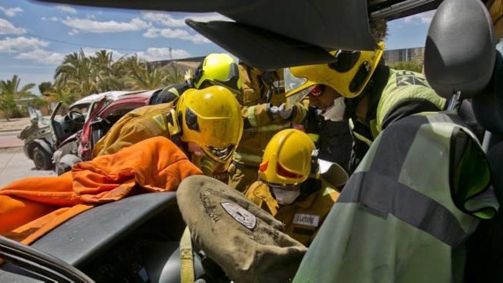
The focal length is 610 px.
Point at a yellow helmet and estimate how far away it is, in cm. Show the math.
Location: (334, 74)
Edges: (286, 88), (379, 60)
Span in the image = sqrt((379 - 286)^2 + (88 - 60)^2) = 97 px
Actual span ≈ 32.0 cm
Depth = focal length * actual span / span in the image = 610 * 32.0 / 97 = 201.2 cm
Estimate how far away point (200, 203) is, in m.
1.448
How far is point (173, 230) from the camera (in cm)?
165.7
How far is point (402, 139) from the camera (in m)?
1.289
